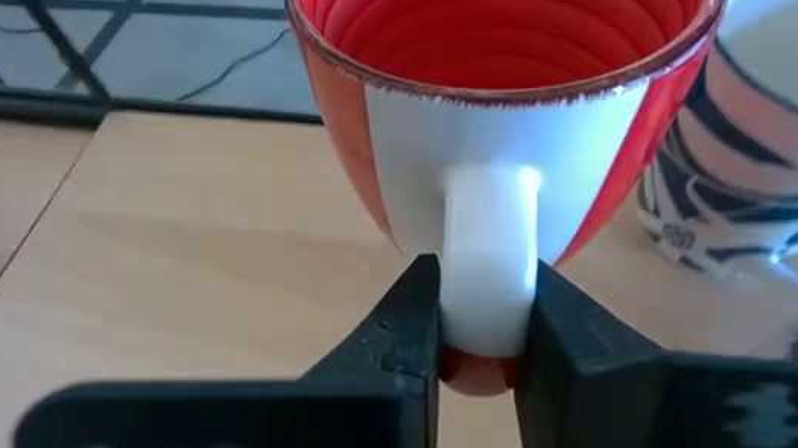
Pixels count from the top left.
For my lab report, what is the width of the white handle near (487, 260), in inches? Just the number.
0.6
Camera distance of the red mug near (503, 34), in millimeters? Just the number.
143
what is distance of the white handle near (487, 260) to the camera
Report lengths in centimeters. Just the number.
8.1
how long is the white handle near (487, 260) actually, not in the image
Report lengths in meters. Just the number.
0.033
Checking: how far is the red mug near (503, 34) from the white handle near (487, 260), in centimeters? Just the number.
8.5
